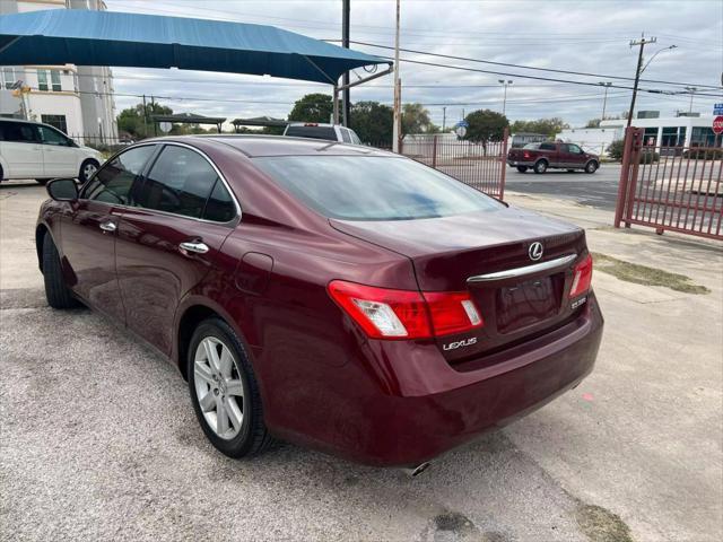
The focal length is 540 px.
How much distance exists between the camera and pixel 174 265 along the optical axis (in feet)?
9.09

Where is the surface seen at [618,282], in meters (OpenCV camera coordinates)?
(2.99, 0.14, 6.29)

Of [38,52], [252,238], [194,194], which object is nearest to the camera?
[252,238]

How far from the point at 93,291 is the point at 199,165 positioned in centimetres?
152

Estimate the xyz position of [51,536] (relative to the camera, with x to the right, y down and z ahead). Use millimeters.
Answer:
(-1190, 1021, 2076)

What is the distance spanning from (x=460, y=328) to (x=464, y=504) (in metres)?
0.90

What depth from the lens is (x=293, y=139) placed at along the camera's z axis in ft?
11.1

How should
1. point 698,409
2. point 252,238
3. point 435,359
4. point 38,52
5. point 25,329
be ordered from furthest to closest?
point 38,52, point 25,329, point 698,409, point 252,238, point 435,359

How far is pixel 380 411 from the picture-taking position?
190 centimetres

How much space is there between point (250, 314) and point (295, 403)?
0.41m

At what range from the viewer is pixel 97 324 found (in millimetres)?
4309

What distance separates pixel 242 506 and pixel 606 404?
2.29 metres

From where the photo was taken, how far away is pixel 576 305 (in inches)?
104

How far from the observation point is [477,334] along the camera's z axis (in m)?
2.06

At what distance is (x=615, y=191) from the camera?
860 inches

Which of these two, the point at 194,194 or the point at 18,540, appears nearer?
the point at 18,540

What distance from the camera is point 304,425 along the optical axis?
216cm

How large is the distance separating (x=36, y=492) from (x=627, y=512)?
2.57 m

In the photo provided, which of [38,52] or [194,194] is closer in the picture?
[194,194]

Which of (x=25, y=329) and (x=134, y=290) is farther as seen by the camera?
(x=25, y=329)

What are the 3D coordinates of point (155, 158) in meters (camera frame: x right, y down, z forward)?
(-1.25, -0.68, 3.27)

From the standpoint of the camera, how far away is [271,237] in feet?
7.61

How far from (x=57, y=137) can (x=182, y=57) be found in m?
3.91
